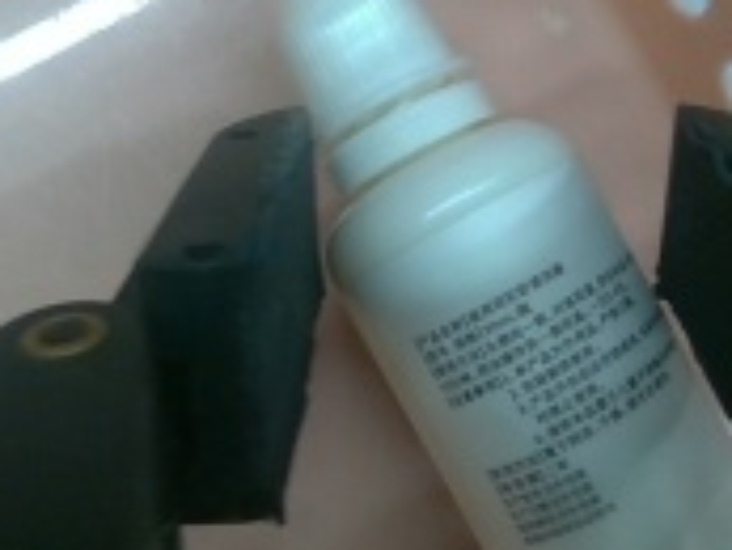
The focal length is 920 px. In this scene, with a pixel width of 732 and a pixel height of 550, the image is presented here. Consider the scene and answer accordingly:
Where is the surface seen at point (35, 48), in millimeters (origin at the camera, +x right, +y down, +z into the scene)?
(-41, -29, 118)

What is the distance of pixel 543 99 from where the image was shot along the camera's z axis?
12.1 centimetres

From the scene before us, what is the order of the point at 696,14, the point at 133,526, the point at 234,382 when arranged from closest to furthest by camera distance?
the point at 133,526 < the point at 234,382 < the point at 696,14

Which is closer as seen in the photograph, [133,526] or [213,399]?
[133,526]

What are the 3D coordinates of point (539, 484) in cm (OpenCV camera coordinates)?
(1.8, 2.1, 9.2)

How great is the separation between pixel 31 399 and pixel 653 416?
0.06 m

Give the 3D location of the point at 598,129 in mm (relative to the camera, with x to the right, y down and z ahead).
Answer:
(31, -20, 121)

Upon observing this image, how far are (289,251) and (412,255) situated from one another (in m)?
0.01

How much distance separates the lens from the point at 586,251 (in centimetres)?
9.1

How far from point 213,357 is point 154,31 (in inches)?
2.28

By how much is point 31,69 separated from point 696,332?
86 mm

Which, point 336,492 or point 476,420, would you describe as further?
point 336,492

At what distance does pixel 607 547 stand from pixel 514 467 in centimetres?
1.2

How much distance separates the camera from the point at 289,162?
92 millimetres

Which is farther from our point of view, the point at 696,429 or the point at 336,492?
the point at 336,492

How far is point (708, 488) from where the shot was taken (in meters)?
0.09

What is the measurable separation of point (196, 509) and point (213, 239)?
2.4 cm

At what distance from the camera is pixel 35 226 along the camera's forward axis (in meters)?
0.12

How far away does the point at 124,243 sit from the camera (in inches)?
4.67

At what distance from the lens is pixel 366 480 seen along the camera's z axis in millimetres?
120

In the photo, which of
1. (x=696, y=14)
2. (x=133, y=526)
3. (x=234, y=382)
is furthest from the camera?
(x=696, y=14)

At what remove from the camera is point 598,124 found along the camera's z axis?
121 mm

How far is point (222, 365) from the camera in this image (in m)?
0.08
